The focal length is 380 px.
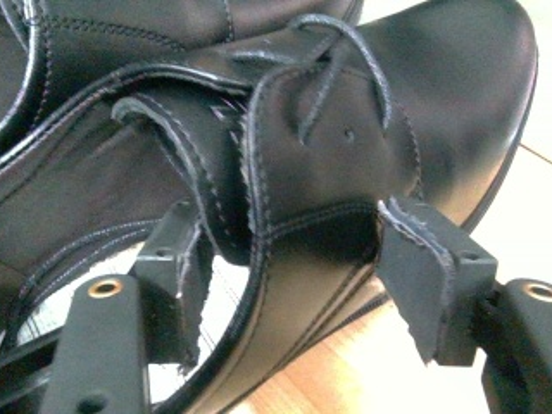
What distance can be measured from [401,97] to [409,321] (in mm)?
60

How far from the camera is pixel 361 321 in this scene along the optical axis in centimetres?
15.7

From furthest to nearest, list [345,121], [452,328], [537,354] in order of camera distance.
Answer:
1. [345,121]
2. [452,328]
3. [537,354]

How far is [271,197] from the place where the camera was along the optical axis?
79mm

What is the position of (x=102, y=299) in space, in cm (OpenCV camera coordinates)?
(-3.0, 1.6, 6.3)

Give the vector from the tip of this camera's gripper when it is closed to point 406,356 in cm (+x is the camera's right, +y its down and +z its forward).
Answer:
(4.8, 5.1, 3.8)

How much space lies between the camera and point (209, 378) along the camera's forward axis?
2.98 inches

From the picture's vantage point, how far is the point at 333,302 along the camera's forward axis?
98 mm

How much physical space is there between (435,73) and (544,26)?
173 mm

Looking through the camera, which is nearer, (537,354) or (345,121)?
(537,354)

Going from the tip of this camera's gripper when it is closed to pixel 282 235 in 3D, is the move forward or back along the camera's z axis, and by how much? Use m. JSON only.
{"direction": "back", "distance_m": 0.034}

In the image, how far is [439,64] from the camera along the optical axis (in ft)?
0.407

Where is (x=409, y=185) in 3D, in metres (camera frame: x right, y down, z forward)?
(0.037, -0.006, 0.104)

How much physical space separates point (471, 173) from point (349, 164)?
6.4 centimetres

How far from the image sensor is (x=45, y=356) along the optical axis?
64 millimetres

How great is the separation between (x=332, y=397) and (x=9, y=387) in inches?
4.55

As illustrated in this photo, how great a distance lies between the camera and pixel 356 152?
0.094m

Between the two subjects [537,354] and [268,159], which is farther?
[268,159]

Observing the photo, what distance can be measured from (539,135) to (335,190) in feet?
0.510

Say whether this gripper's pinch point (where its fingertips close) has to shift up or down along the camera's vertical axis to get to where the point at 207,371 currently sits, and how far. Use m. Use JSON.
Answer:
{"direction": "down", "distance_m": 0.025}

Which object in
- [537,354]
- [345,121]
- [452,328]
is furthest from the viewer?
[345,121]

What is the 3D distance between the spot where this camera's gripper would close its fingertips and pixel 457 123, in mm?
75

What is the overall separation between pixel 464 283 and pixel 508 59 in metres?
0.124

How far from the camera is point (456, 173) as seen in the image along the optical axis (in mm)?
127

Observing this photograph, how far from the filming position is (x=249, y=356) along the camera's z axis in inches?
3.69

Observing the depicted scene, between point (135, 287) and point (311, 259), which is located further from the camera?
point (311, 259)

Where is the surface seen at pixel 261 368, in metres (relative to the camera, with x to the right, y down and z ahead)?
(-0.004, 0.044, 0.102)
